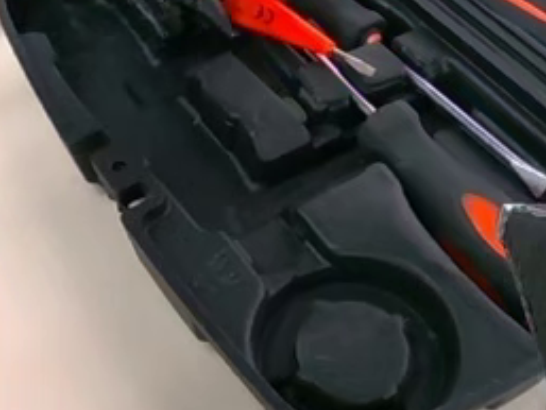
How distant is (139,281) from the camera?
274mm

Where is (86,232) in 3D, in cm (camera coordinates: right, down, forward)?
(-6.3, 0.9, 28.5)

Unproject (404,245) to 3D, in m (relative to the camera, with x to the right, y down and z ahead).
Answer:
(0.038, 0.012, 0.255)

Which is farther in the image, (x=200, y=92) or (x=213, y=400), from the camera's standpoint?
(x=200, y=92)

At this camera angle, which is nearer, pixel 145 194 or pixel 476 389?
pixel 476 389

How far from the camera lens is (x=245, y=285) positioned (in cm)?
24.6

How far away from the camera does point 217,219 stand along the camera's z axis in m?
0.275

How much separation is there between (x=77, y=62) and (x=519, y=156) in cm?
16.2

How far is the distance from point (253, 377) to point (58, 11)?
0.598ft

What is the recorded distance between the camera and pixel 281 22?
1.018 feet

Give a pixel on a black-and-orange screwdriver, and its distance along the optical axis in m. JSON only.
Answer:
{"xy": [453, 196], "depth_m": 0.264}

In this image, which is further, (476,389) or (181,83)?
(181,83)

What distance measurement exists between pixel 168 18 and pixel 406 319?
0.150 metres

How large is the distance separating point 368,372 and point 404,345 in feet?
0.044

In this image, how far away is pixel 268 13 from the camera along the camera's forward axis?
12.27 inches

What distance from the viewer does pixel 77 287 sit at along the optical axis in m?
0.272

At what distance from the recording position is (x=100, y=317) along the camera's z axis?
0.871 feet

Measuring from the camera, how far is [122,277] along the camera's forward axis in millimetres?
275
